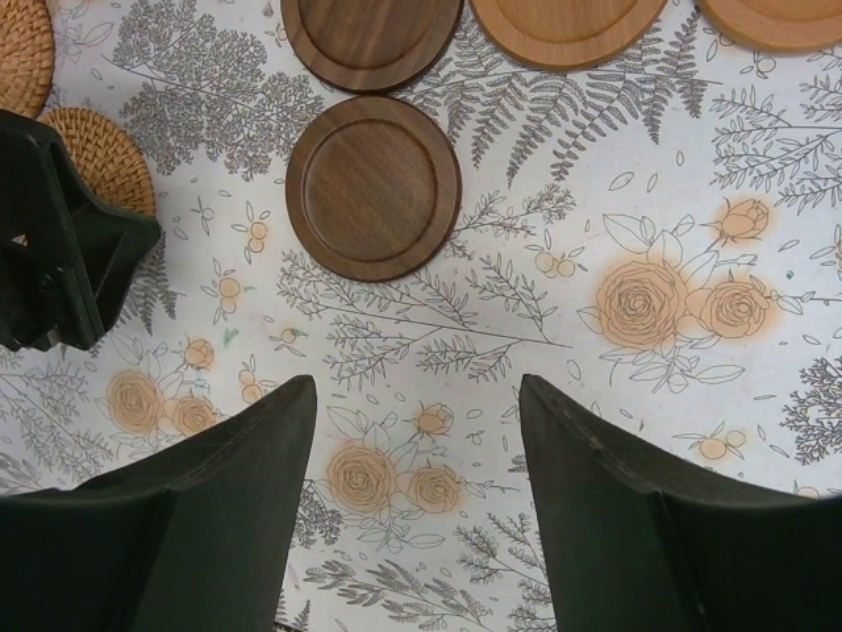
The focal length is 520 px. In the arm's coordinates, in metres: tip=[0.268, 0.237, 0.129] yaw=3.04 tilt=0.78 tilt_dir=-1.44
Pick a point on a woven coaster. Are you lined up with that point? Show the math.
Woven coaster: at (28, 49)
Spot straight below the gripper: (471, 332)
Error right in the picture ≈ -0.246 m
Error up in the picture ≈ 0.153 m
Picture right, in the arm's axes = (cos(yaw), sin(yaw)) = (cos(3.04), sin(3.04)) = (-0.995, 0.101)
Picture up, in the arm's axes = (-sin(yaw), cos(yaw)) = (-0.101, -0.995)
Move = error right × picture right + error up × picture up = -0.246 × (-0.995, 0.101) + 0.153 × (-0.101, -0.995) = (0.229, -0.177) m
New position = tip + move = (0.268, 0.237) + (0.229, -0.177) = (0.497, 0.060) m
Length of the move = √(0.229² + (-0.177)²) = 0.289 m
Lined up (within 0.02 m)? 0.289 ≥ 0.02, so no
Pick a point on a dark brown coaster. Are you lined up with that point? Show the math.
Dark brown coaster: at (372, 174)
Spot straight below the gripper: (471, 332)
Error right in the picture ≈ -0.048 m
Error up in the picture ≈ 0.079 m
Picture right, in the arm's axes = (cos(yaw), sin(yaw)) = (cos(3.04), sin(3.04)) = (-0.995, 0.101)
Picture up, in the arm's axes = (-sin(yaw), cos(yaw)) = (-0.101, -0.995)
Move = error right × picture right + error up × picture up = -0.048 × (-0.995, 0.101) + 0.079 × (-0.101, -0.995) = (0.040, -0.083) m
New position = tip + move = (0.268, 0.237) + (0.040, -0.083) = (0.308, 0.154) m
Length of the move = √(0.040² + (-0.083)²) = 0.092 m
Lined up (within 0.02 m)? 0.092 ≥ 0.02, so no
